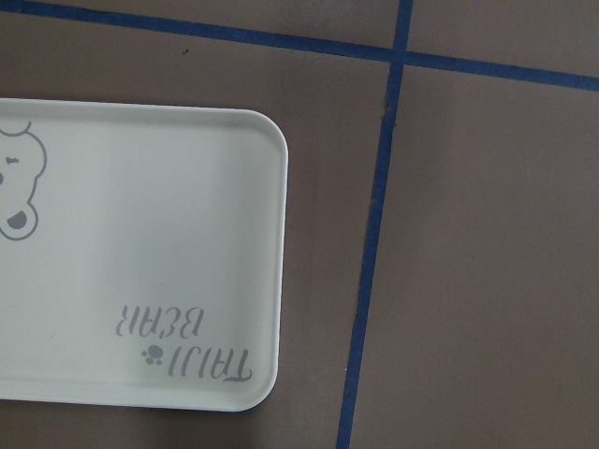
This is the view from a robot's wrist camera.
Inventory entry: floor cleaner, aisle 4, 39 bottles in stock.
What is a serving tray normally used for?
It is normally used for carrying or serving food and drinks.

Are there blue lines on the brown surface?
Yes, there are.

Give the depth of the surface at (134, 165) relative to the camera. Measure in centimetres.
32.9

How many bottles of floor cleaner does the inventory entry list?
39 bottles

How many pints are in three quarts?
There are six pints in three quarts.

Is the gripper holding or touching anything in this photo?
No, no gripper is visible.

